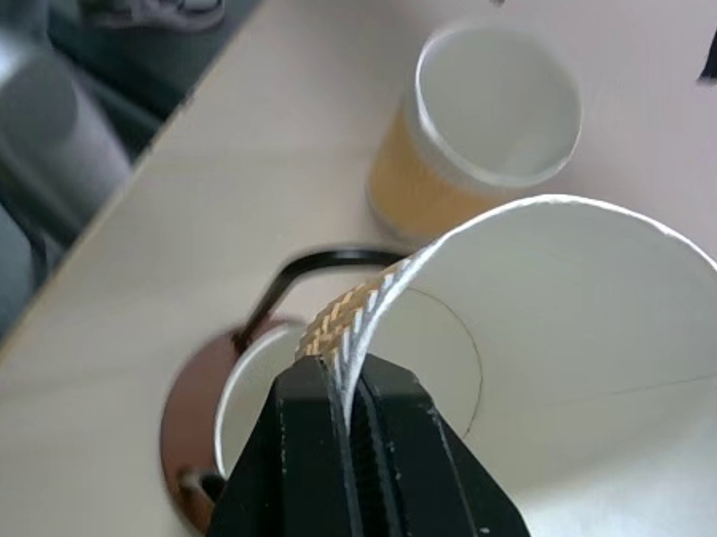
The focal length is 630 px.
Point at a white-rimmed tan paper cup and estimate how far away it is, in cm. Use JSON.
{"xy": [515, 118], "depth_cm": 27.5}
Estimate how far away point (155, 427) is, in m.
0.271
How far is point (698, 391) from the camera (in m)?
0.102
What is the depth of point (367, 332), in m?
0.080
